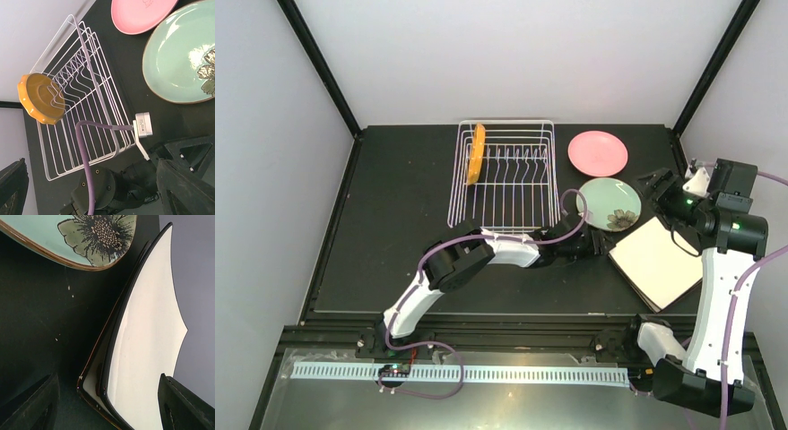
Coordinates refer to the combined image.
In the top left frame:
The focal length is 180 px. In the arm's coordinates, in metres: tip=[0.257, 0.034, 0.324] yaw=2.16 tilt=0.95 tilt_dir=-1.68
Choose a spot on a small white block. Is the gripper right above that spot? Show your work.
Small white block: at (143, 124)
Where the gripper would land: (210, 141)
Error right in the image ≈ -0.086 m
Error up in the image ≈ 0.025 m
Image right, in the arm's axes = (cos(yaw), sin(yaw)) = (cos(2.16), sin(2.16)) = (-0.556, 0.831)
Image up, in the arm's axes = (-sin(yaw), cos(yaw)) = (-0.831, -0.556)
Move = error right × image right + error up × image up = -0.086 × (-0.556, 0.831) + 0.025 × (-0.831, -0.556) = (0.027, -0.085) m
Target = tip + move = (0.257, 0.034) + (0.027, -0.085) = (0.284, -0.051) m
Length of the move = √(0.027² + (-0.085)²) = 0.089 m
Lined up (within 0.02 m)? 0.089 ≥ 0.02, so no
